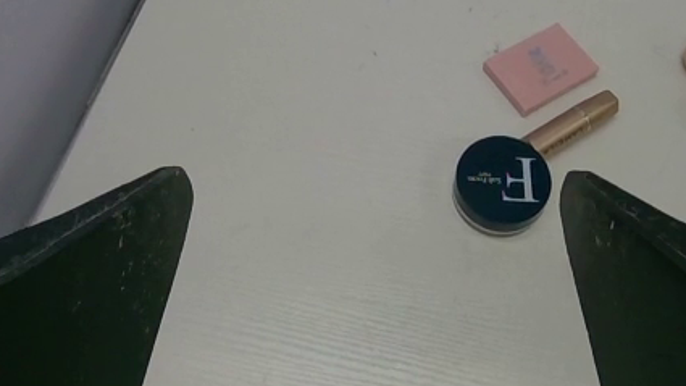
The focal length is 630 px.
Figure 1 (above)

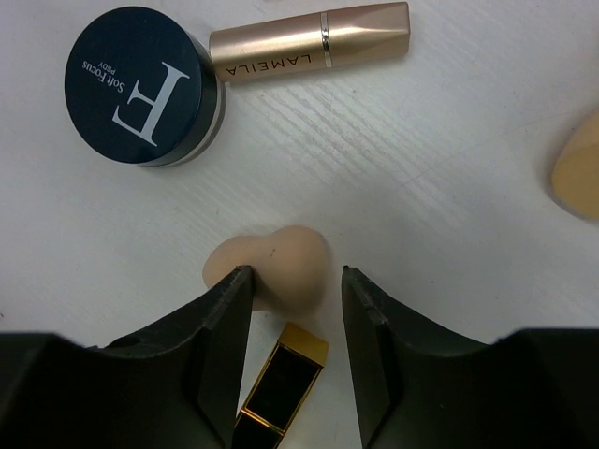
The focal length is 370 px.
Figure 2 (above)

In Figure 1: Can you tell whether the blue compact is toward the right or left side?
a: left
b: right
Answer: b: right
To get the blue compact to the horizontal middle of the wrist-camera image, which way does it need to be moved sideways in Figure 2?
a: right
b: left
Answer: a: right
